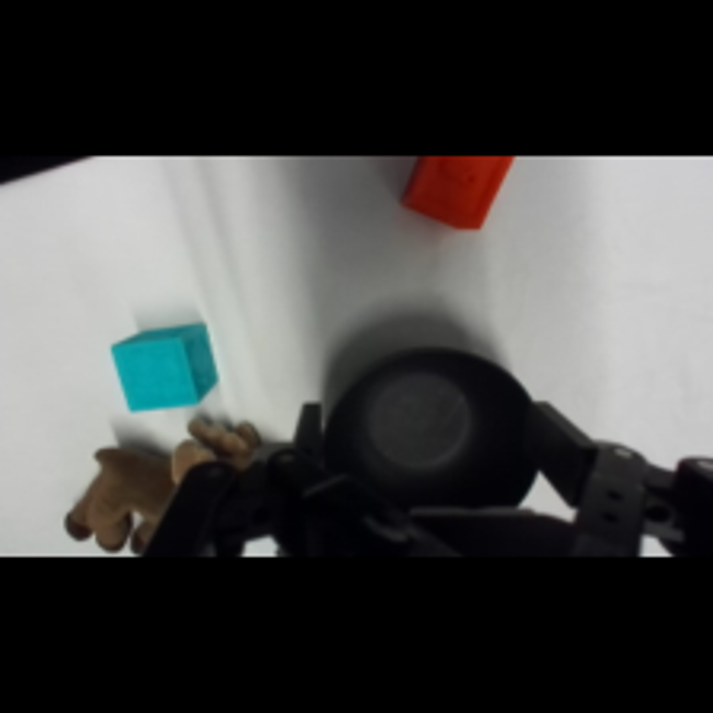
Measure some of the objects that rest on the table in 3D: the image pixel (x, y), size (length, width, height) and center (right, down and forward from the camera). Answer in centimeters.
1. cyan cube: [170, 367], [5.9, 5.9, 5.2], [-15.3, 0.6, 32.2] cm

